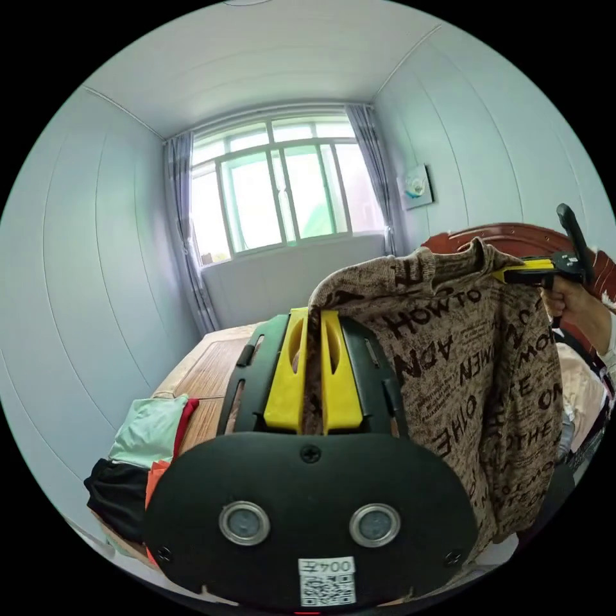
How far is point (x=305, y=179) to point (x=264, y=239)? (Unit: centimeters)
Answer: 113.1 cm
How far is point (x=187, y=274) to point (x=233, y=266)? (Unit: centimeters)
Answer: 70.7 cm
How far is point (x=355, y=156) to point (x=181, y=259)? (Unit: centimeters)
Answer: 317.6 cm
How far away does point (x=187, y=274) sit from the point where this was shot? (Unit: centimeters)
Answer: 221.6 cm
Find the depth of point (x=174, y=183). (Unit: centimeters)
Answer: 173.0 cm
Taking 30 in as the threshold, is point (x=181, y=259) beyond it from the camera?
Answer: yep
